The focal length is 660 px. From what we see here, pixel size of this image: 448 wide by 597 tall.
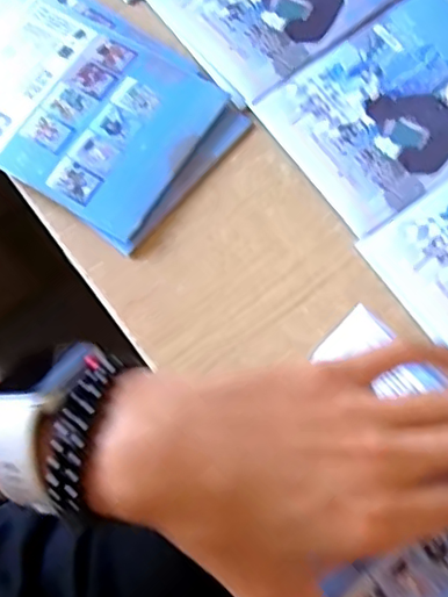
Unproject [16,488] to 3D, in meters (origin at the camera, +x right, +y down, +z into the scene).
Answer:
(-0.076, 0.070, 0.248)

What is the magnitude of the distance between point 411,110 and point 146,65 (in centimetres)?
15.8

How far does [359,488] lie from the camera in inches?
9.47

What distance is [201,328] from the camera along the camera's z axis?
357 mm

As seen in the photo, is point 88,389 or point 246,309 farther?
point 246,309

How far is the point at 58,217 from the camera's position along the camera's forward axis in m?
0.376

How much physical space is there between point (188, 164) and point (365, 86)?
11.3cm

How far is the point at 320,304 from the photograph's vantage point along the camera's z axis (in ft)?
1.168

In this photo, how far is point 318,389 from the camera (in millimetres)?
262

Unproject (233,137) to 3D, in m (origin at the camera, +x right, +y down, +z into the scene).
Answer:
(0.006, -0.094, 0.386)

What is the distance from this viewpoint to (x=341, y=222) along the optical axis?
1.206ft

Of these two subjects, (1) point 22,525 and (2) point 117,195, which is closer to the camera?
(2) point 117,195

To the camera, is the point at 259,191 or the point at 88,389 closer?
the point at 88,389

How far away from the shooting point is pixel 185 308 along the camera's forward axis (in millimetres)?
360

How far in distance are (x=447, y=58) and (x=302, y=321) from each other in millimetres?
180

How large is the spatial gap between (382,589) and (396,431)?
0.077 meters

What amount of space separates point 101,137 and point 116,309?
0.099m

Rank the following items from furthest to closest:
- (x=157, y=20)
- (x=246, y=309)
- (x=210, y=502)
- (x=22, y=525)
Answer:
(x=22, y=525), (x=157, y=20), (x=246, y=309), (x=210, y=502)

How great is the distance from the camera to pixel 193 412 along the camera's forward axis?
0.246 meters

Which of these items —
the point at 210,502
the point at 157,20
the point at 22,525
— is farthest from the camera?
the point at 22,525

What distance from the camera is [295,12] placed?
39.7 cm

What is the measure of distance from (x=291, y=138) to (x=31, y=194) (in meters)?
0.151

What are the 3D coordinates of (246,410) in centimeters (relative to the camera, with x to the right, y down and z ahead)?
(0.9, 4.2, 24.8)
